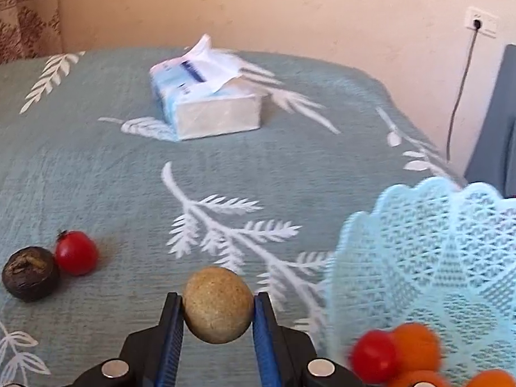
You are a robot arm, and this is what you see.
Suppose a depth sensor read the dark brown fruit @ column 29, row 276 as exactly as far away as the small tan round fruit @ column 217, row 299, and the reading for the small tan round fruit @ column 217, row 299 was accurate. Was the reading for the dark brown fruit @ column 29, row 276 too low or too high?
Too low.
If a detector's box slid from the dark brown fruit @ column 29, row 276 onto the small tan round fruit @ column 217, row 299 by mistake, did it slide left or right?
Right.
If a tool sweeps the dark brown fruit @ column 29, row 276 rightward in the camera image, does the dark brown fruit @ column 29, row 276 get closer to the small tan round fruit @ column 217, row 299?
Yes.
If one sentence says the red tomato @ column 76, row 253 is not left of centre and another says the red tomato @ column 76, row 253 is not right of centre, which sentence is correct, the second or the first?
The second.
If the red tomato @ column 76, row 253 and the small tan round fruit @ column 217, row 299 were towed in a line straight toward the camera, would the small tan round fruit @ column 217, row 299 be in front?
Yes.
